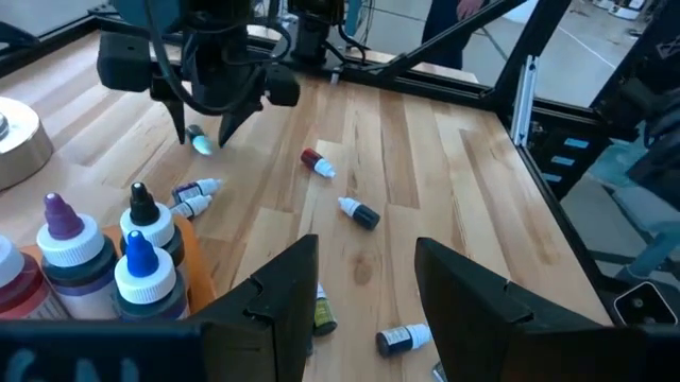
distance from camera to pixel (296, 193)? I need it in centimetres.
39 centimetres
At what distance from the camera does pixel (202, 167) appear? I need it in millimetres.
392 millimetres
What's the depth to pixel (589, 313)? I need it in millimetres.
337 millimetres
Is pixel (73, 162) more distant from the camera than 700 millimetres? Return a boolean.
false
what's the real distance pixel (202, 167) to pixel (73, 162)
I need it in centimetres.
13 centimetres
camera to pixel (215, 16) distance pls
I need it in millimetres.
295 millimetres
